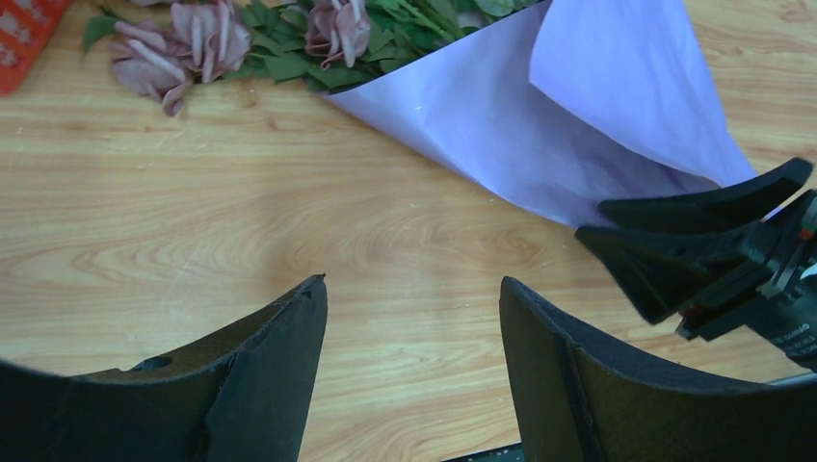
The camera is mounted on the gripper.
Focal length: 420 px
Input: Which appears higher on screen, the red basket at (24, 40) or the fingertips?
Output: the red basket at (24, 40)
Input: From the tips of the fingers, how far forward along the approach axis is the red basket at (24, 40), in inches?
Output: about 5.4 inches
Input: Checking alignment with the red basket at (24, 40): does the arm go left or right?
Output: left
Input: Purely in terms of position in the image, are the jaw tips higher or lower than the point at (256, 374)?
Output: higher
